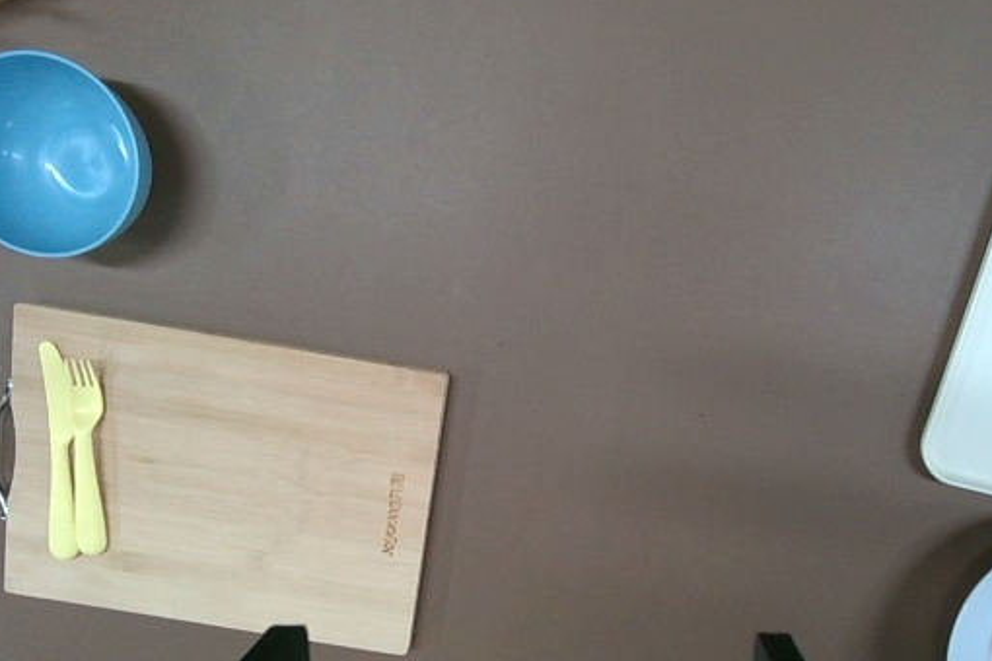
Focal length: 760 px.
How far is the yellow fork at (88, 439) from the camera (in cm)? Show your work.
True span ≈ 15.6 cm
Opposite edges: (84, 359), (94, 553)
Apparent span = sqrt((94 - 84)^2 + (553 - 359)^2) = 194 px
Depth = focal length * true span / apparent span = 760 * 15.6 / 194 = 61.1 cm
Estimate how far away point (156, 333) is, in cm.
57.3
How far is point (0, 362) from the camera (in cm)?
58.6
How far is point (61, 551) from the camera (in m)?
0.596
